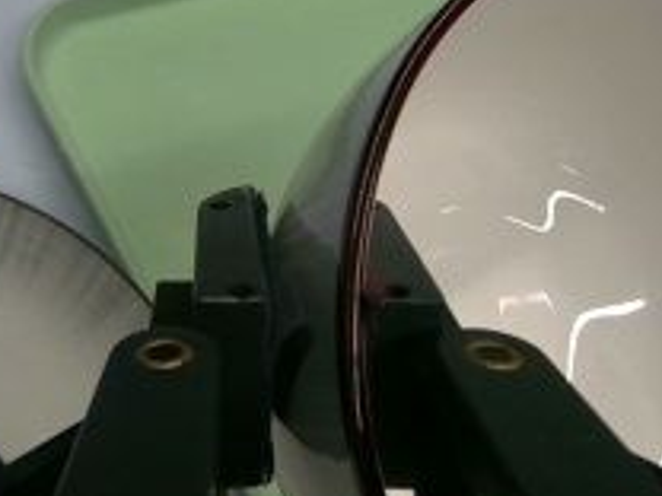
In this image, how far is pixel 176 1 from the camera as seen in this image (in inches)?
10.86

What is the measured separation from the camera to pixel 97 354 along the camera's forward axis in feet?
0.64

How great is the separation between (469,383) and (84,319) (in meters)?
0.15

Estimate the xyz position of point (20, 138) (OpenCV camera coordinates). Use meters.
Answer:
(-0.106, -0.038, 0.223)

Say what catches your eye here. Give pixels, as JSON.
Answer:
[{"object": "bowl", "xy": [641, 214]}]

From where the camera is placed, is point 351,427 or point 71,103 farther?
point 71,103

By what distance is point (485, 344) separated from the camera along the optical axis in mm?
74

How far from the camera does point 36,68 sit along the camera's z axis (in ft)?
0.76

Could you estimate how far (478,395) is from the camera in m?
0.07

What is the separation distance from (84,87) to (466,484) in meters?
0.22

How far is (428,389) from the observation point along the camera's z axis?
74 mm

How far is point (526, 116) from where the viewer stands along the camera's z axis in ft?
0.47

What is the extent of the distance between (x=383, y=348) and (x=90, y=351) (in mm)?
142

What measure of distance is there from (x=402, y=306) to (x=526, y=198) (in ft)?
0.29

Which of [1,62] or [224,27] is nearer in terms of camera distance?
[1,62]

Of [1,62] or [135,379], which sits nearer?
[135,379]

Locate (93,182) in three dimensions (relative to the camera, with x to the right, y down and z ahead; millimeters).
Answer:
(-78, -21, 218)

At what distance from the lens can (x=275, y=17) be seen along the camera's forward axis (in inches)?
11.71
